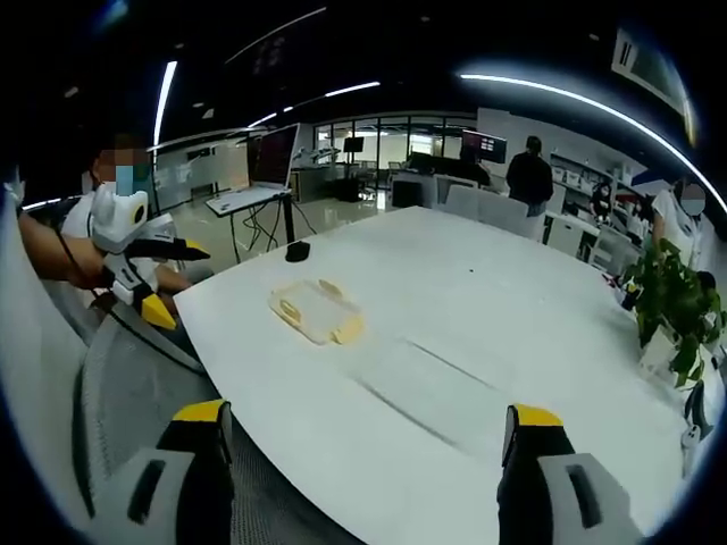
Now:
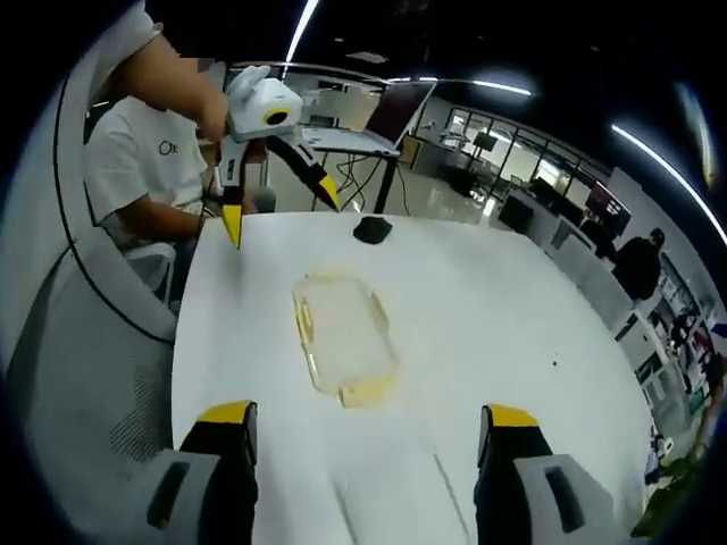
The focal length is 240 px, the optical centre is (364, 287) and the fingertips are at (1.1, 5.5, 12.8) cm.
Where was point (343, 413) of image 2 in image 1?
[341, 348]
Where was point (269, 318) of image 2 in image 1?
[261, 326]
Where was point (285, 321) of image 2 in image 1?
[273, 322]
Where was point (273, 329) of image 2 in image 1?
[267, 330]
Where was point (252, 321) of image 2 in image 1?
[252, 332]
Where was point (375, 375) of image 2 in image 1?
[349, 321]
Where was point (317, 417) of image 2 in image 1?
[327, 356]
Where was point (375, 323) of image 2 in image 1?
[329, 298]
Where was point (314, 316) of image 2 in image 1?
[295, 306]
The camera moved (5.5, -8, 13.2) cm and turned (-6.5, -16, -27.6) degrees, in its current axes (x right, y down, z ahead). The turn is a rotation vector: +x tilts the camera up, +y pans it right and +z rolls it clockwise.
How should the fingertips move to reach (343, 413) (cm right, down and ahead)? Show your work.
In image 1: (341, 348)
Lens distortion: too large to triangulate
Depth by eye ≈ 22.1 cm
Right of the camera ≈ -2.2 cm
Down from the camera ≈ 13.0 cm
Offset = (right, down, depth) − fingertips = (-2.2, 13.0, 22.1) − (1.1, 5.5, 12.8) = (-3.3, 7.5, 9.3) cm
Between the fingers? no
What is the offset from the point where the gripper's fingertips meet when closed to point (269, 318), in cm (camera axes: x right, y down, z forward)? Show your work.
In image 1: (261, 326)
Lens distortion: small
Corrected for the turn = (261, 326) rotated by (6.5, 16, 27.6) degrees = (332, 265)
Disparity in x = 332 − 269 = 63 px
Pixels from centre = 332 − 364 = -32 px
Depth = (focal length × move right − pixels from centre × move ahead) / disparity = (240 × 5.5 − (-32) × 13.2) / 63 = (1320 − (-422.4)) / 63 = 1742.4 / 63 = 27.7 cm
Right of the camera ≈ -11.6 cm
Down from the camera ≈ 3.8 cm
Offset = (right, down, depth) − fingertips = (-11.6, 3.8, 27.7) − (1.1, 5.5, 12.8) = (-12.7, -1.7, 14.9) cm
Between the fingers? no
